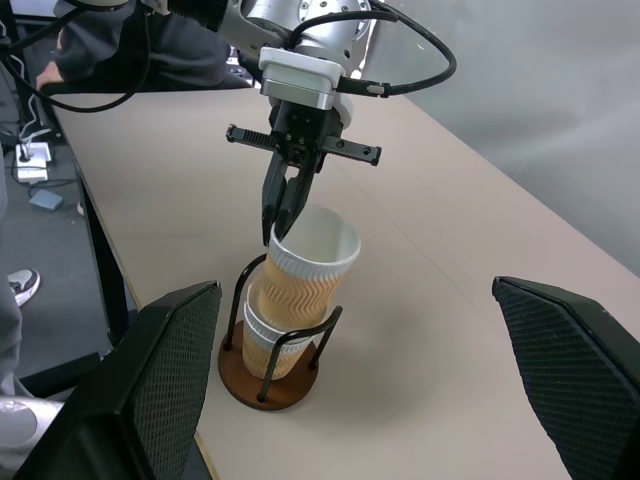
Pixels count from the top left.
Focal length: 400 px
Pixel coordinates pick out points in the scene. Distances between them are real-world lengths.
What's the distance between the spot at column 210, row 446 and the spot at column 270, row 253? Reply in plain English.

The straight-line distance between the spot at column 210, row 446 and the spot at column 270, row 253 is 0.175 m.

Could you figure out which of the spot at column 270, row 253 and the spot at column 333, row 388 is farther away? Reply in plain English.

Of the two, the spot at column 270, row 253 and the spot at column 333, row 388, the farther is the spot at column 333, row 388.

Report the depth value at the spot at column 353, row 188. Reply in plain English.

Along the camera's viewing axis, the spot at column 353, row 188 is 0.640 m out.

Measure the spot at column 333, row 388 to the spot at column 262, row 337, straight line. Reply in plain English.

The spot at column 333, row 388 and the spot at column 262, row 337 sit about 0.112 m from each other.

